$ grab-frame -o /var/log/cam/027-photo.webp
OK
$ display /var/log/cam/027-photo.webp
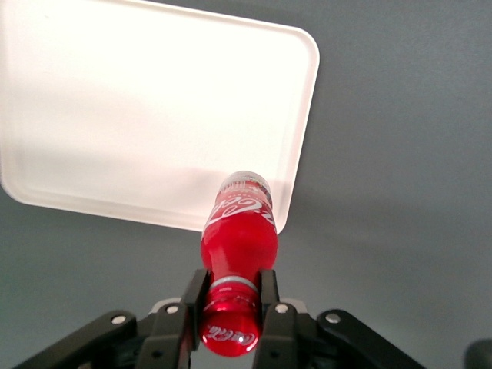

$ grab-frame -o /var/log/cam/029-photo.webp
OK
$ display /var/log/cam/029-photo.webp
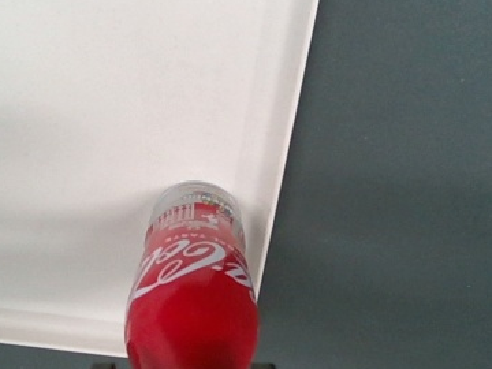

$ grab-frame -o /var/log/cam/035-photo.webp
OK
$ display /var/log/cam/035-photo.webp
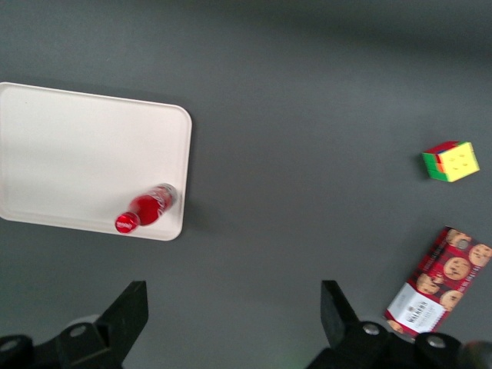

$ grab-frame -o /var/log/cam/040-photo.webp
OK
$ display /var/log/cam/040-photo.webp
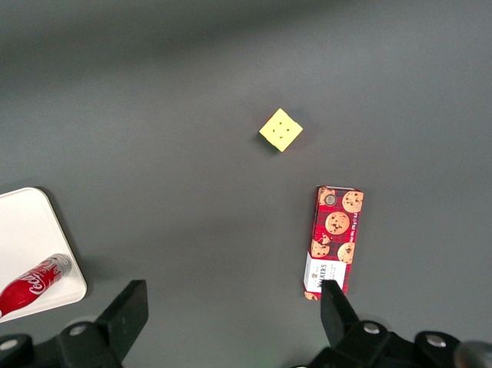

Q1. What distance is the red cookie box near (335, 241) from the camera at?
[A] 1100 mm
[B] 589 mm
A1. [B]

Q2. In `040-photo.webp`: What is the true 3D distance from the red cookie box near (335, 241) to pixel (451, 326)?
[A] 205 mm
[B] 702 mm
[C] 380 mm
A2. [C]

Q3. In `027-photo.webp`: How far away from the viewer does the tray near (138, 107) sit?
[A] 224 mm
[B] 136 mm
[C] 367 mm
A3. [C]

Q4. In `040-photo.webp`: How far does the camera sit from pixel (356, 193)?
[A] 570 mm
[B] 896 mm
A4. [A]

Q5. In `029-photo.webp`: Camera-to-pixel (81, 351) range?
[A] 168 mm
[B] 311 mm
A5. [B]

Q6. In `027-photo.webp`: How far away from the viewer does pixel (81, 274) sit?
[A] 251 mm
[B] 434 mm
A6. [B]

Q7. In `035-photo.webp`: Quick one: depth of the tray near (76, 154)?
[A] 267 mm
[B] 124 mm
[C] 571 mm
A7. [C]

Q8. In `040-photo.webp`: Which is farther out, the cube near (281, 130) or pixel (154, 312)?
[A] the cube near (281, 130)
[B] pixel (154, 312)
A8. [B]

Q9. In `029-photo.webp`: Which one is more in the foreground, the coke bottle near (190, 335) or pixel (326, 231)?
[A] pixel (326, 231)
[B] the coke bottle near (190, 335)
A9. [B]

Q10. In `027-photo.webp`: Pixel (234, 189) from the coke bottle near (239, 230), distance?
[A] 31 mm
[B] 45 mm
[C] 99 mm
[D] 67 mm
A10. [D]

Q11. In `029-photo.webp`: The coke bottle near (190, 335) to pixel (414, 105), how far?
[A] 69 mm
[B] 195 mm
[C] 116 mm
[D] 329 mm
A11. [B]

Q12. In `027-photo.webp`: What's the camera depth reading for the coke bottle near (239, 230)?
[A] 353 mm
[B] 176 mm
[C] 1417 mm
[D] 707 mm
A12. [B]

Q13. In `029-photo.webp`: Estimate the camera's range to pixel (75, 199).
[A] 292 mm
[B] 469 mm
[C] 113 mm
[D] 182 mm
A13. [A]

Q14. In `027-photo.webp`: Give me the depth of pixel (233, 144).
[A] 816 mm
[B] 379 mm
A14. [B]

